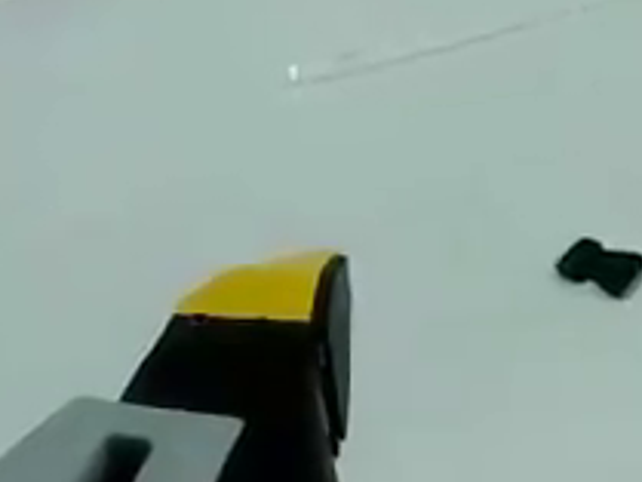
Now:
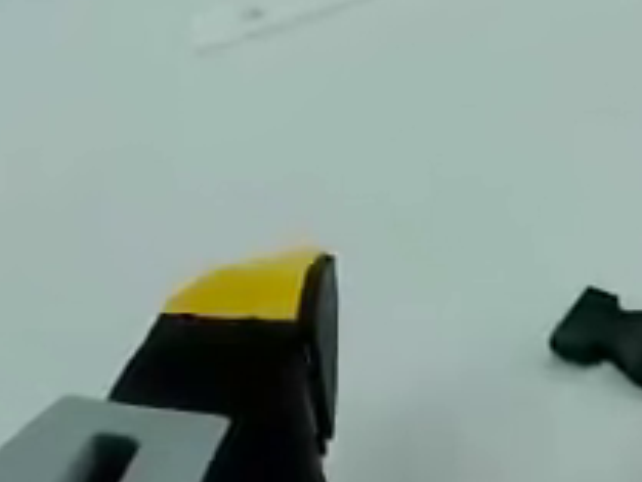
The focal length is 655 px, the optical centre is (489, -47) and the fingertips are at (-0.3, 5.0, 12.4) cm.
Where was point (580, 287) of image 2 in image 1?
[578, 238]
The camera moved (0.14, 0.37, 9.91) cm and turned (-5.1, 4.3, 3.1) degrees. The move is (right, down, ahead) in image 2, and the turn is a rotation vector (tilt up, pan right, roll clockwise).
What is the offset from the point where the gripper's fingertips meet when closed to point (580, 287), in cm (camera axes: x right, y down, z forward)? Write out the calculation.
Match in image 1: (578, 238)
Lens distortion: large, but it has little effect on this depth
Corrected for the turn = (578, 238) rotated by (5.1, -4.3, -3.1) degrees = (539, 165)
Disparity in y = 165 - 287 = -122 px
Pixels from centre = 165 - (-47) = 212 px
Depth = (focal length * move down - pixels from centre * move ahead) / disparity = (655 * 0.37 - 212 * 9.91) / (-122) = (242.35 - 2100.92) / (-122) = -1858.57 / (-122) = 15.2 cm
Right of the camera ≈ 2.3 cm
Down from the camera ≈ 8.6 cm
From the fingertips = (right, down, depth) - fingertips = (2.3, 8.6, 15.2) - (-0.3, 5.0, 12.4) = (2.6, 3.6, 2.8) cm
Would the fingertips close on that exact spot? no
